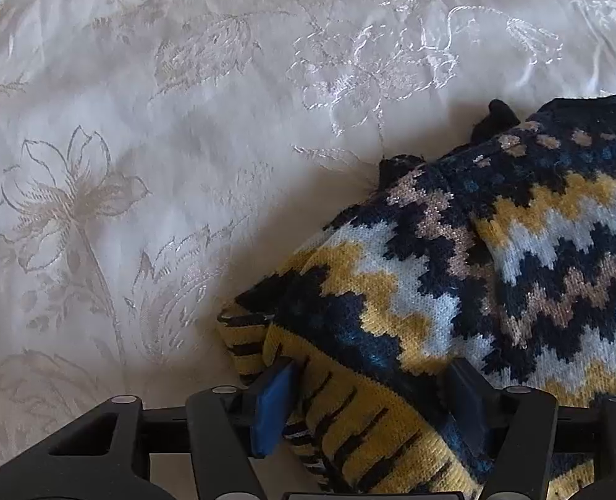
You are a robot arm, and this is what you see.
(1) For this image, determine the depth of the white bedspread at <129, 67>. In inches, please. Digits only.
Solution: 8.2
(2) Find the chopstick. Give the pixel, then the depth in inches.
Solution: Not in this picture.
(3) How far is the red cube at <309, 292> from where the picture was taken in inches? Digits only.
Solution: Not found.
(4) At which pixel can you see the small knitted sweater, and how far away, in inches?
Solution: <556, 245>, 6.3 inches
